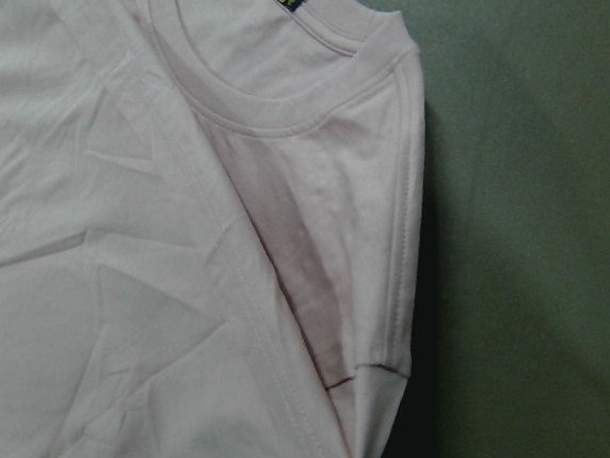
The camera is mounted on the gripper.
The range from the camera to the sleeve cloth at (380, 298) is seven inches.
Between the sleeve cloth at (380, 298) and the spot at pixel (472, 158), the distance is four inches.
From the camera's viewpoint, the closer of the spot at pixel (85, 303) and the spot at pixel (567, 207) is the spot at pixel (567, 207).
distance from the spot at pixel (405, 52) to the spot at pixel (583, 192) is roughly four inches
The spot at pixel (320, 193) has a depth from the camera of nine inches.
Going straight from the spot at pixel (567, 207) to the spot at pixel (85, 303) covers ten inches.
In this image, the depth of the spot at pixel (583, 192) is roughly eight inches.
